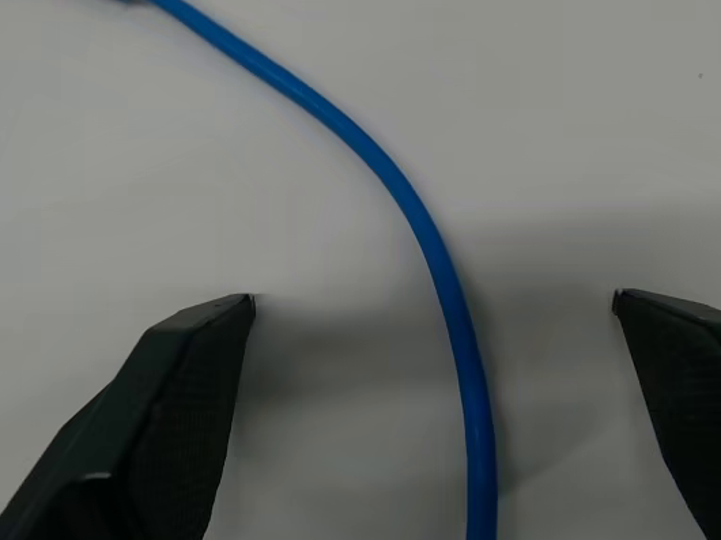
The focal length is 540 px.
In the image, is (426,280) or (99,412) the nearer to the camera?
(99,412)

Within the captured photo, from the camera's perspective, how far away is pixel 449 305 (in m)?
0.095

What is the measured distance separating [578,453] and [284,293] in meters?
0.059

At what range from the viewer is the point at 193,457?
0.073m

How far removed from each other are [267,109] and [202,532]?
0.078m

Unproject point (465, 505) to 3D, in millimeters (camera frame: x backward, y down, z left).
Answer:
(-90, 40, -18)

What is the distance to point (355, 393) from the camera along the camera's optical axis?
96 millimetres

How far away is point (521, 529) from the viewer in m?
0.087

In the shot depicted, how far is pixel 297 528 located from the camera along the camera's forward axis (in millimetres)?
90

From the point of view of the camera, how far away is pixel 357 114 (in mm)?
107

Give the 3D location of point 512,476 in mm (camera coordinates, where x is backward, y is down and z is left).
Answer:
(-90, 35, -26)

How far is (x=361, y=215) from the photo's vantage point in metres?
0.104

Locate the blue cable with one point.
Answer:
[418, 212]

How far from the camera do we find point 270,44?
11.2 centimetres

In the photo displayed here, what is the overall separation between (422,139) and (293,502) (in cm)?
7.0

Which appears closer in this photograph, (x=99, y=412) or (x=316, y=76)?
(x=99, y=412)
